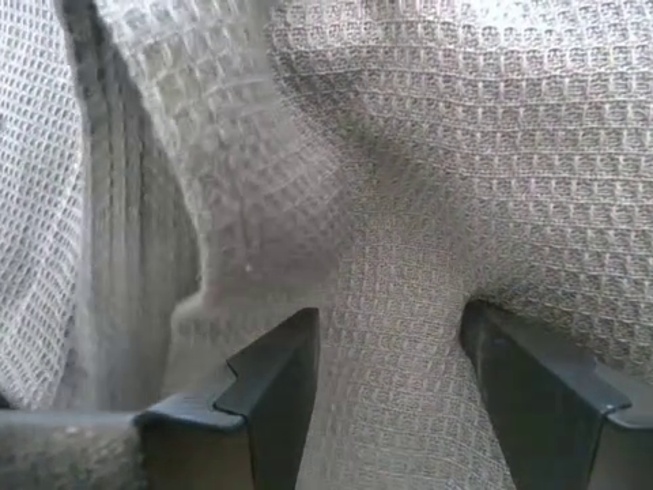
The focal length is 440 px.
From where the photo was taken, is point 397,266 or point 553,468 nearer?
point 553,468

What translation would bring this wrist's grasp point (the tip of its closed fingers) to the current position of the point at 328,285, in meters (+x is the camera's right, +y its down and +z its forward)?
(-0.018, -0.010, 0.004)

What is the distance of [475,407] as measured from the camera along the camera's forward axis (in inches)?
4.03

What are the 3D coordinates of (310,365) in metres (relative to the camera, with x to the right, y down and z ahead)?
(-0.003, 0.025, 0.090)

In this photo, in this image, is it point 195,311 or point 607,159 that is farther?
point 195,311

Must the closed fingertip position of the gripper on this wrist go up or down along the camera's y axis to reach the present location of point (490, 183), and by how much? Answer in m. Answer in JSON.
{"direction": "up", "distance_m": 0.033}

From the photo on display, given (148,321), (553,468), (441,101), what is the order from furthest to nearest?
1. (148,321)
2. (441,101)
3. (553,468)

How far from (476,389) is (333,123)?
0.071 metres

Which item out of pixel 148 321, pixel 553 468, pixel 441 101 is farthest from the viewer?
pixel 148 321

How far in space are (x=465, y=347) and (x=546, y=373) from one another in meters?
0.036

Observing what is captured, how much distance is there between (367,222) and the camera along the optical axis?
0.108m

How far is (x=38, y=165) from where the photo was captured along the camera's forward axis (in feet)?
0.439

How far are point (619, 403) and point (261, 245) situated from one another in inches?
2.98

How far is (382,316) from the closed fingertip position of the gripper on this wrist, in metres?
0.005

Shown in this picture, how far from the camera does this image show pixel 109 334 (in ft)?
0.394

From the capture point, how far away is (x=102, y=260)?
0.119 meters

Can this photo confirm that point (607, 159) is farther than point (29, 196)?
No

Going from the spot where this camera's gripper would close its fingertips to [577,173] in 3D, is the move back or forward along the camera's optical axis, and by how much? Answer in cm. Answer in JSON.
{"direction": "back", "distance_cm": 2.3}

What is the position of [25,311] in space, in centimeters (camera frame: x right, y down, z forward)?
(-8.7, 1.9, 13.3)

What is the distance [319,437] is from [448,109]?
86 mm

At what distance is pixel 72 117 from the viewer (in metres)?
0.129

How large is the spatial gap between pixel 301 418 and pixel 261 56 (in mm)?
75

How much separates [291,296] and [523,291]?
5.6cm

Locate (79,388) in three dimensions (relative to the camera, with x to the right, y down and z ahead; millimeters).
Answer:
(-67, 39, 124)

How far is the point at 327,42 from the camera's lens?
3.70 inches

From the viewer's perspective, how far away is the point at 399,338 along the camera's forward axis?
10.8cm

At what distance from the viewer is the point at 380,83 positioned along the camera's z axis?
95 mm
